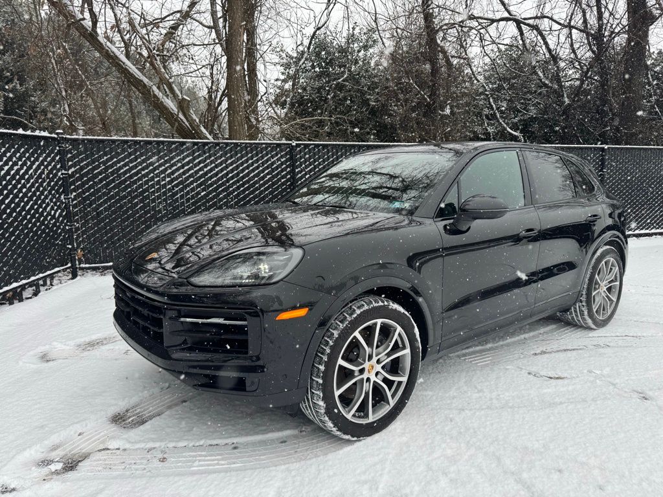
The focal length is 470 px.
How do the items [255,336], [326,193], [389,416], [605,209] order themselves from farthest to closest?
[605,209] → [326,193] → [389,416] → [255,336]

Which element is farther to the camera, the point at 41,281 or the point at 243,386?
the point at 41,281

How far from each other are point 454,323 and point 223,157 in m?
4.87

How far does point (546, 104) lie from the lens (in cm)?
1423

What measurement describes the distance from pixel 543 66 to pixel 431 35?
4490mm

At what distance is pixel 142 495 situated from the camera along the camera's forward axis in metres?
2.07

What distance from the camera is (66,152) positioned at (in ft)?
18.7

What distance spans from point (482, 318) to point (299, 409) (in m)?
1.33

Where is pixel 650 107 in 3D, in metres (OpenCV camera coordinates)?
(9.85, -4.37, 14.49)

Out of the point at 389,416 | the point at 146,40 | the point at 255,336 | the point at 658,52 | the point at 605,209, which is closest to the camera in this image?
the point at 255,336

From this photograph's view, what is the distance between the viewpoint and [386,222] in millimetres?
2756

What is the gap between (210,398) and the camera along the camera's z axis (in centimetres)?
291

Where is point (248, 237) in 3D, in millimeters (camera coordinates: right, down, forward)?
(-461, -60, 2619)

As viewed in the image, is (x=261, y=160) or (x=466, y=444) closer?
(x=466, y=444)

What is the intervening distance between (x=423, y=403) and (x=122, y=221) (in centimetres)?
502

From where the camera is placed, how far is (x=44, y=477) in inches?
86.1

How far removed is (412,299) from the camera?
271 cm

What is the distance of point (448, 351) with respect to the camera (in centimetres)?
300

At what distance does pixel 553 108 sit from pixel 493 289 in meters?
13.0

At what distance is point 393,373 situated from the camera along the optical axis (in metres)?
2.68

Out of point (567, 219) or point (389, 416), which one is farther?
point (567, 219)

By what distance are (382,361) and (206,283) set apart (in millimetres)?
1030

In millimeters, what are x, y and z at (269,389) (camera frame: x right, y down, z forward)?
(-293, 666, 2221)
